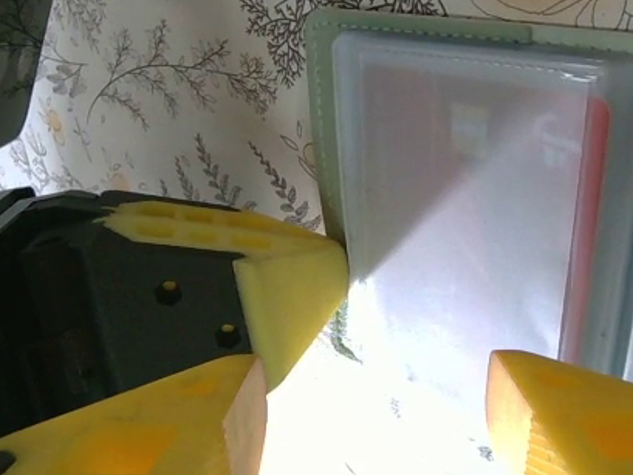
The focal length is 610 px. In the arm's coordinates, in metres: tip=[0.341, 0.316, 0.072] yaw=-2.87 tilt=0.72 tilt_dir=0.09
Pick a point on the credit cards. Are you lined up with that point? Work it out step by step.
Credit cards: at (591, 231)
Where the gripper would land if lowered vertically: (517, 268)
Gap right in the image ≈ 0.014 m
Gap up in the image ≈ 0.013 m
Image right, in the arm's axes = (cos(yaw), sin(yaw)) = (cos(-2.87), sin(-2.87)) = (-0.963, -0.268)
Image up, in the arm's axes = (-sin(yaw), cos(yaw)) = (0.268, -0.963)
Move = gap right · image right + gap up · image up = 0.014 · (-0.963, -0.268) + 0.013 · (0.268, -0.963) = (-0.010, -0.016) m
Target = tip + move = (0.341, 0.316) + (-0.010, -0.016) = (0.331, 0.300) m
Length of the move = √((-0.010)² + (-0.016)²) = 0.019 m
Lined up (within 0.02 m)? 0.019 < 0.02, so yes
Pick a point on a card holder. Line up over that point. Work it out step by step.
Card holder: at (322, 90)
Where the gripper would land if lowered vertically: (517, 268)
Gap right in the image ≈ -0.062 m
Gap up in the image ≈ 0.029 m
Image right, in the arm's axes = (cos(yaw), sin(yaw)) = (cos(-2.87), sin(-2.87)) = (-0.963, -0.268)
Image up, in the arm's axes = (-sin(yaw), cos(yaw)) = (0.268, -0.963)
Move = gap right · image right + gap up · image up = -0.062 · (-0.963, -0.268) + 0.029 · (0.268, -0.963) = (0.067, -0.011) m
Target = tip + move = (0.341, 0.316) + (0.067, -0.011) = (0.408, 0.305) m
Length of the move = √(0.067² + (-0.011)²) = 0.068 m
Lined up to begin with (within 0.02 m)? 0.068 ≥ 0.02, so no
